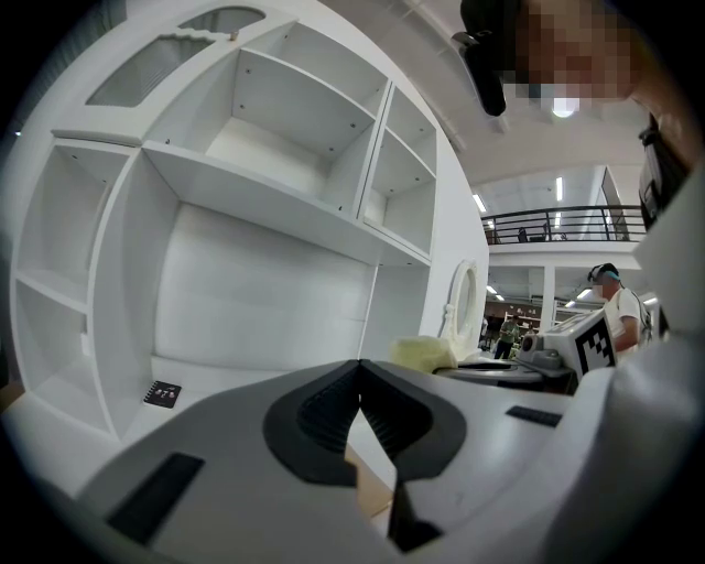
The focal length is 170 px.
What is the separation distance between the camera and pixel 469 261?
1243 millimetres

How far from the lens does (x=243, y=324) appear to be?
42.8cm

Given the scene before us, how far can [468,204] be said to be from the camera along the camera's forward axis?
1.423m

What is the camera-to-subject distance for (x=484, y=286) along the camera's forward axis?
1.764 metres

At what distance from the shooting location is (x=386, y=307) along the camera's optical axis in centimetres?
59.9

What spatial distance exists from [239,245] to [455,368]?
546 mm

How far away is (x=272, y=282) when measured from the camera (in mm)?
475

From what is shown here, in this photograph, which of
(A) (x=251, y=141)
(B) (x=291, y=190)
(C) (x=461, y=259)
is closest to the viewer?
(B) (x=291, y=190)

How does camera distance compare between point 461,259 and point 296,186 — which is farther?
point 461,259

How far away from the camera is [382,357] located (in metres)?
0.553

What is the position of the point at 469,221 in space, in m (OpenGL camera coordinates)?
(1.150, 0.589, -1.422)

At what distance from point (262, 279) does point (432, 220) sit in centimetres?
55.9

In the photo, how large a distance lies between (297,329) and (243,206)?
39.5 centimetres

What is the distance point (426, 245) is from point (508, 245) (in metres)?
4.307

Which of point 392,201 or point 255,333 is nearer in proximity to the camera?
point 255,333

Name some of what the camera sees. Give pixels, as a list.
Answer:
- book [369, 487]

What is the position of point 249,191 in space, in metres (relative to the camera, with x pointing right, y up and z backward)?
(-0.185, 0.158, -0.243)

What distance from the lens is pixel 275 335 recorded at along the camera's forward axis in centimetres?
48.1
